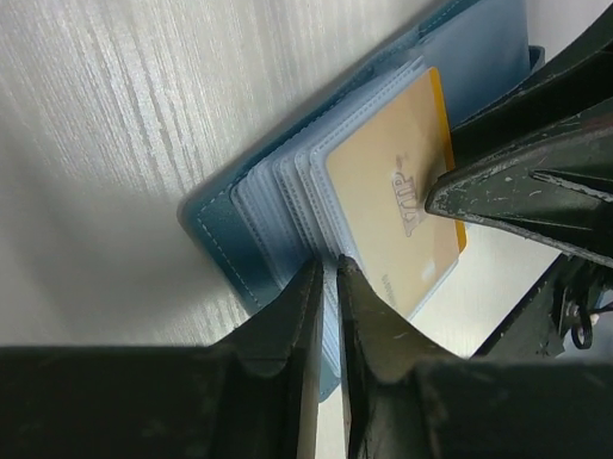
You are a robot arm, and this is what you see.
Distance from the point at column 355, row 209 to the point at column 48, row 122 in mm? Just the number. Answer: 84
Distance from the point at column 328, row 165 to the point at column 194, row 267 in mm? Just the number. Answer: 46
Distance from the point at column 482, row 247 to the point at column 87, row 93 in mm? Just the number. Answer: 215
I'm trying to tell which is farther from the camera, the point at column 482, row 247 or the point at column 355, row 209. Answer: point at column 482, row 247
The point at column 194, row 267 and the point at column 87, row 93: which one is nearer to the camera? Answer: point at column 87, row 93
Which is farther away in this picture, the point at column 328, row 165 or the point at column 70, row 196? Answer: point at column 328, row 165
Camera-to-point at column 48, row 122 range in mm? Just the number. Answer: 94
